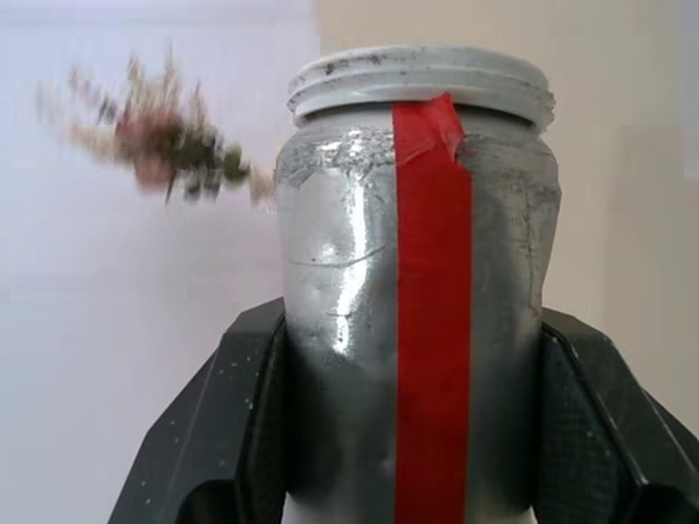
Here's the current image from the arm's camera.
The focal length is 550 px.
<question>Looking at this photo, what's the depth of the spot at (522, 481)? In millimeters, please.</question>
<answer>~75 mm</answer>
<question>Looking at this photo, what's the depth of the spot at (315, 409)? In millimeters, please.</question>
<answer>~75 mm</answer>
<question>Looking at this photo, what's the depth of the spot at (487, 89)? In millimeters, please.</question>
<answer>~72 mm</answer>
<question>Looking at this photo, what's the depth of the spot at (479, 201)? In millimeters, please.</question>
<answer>~69 mm</answer>
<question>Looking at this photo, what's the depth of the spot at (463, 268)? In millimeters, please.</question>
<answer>~68 mm</answer>
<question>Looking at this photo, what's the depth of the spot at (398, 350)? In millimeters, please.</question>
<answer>~68 mm</answer>
